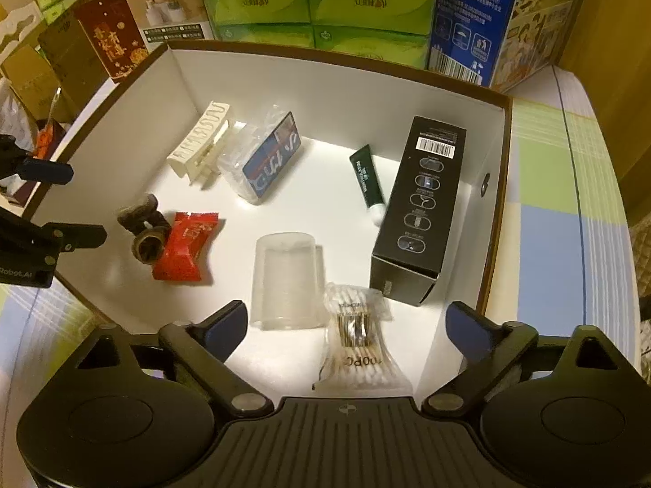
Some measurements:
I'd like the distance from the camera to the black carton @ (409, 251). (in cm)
20.3 cm

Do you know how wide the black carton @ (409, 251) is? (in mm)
43 mm

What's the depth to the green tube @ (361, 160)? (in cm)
31.9 cm

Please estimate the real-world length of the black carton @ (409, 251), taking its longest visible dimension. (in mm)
143 mm

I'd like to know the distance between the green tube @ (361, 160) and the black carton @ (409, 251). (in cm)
14.2 cm

